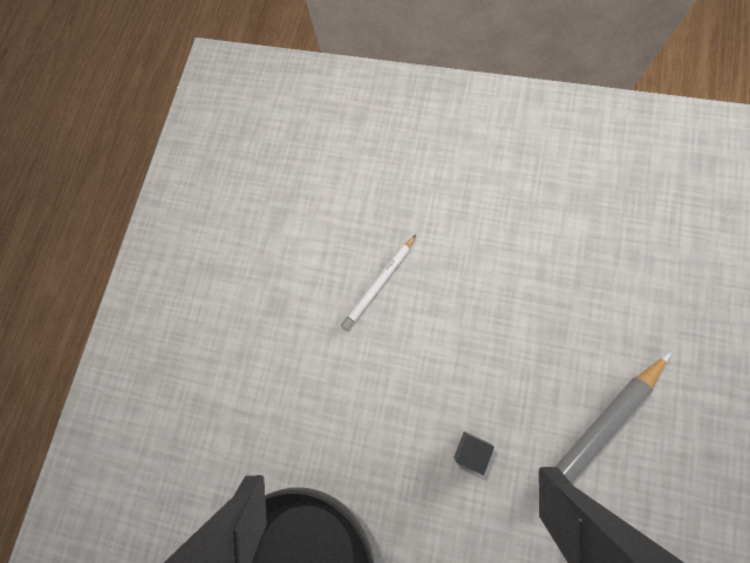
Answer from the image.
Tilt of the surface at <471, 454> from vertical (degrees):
90°
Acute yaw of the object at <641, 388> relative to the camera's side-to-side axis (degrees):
45°
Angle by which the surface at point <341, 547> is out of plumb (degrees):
90°
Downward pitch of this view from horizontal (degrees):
76°
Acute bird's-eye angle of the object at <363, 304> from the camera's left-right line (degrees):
53°
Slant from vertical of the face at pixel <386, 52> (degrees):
0°
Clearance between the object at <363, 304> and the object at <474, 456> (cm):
12.5 cm
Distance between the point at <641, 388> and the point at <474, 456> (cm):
13.8 cm
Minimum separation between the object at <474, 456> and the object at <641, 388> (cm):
4.2 cm
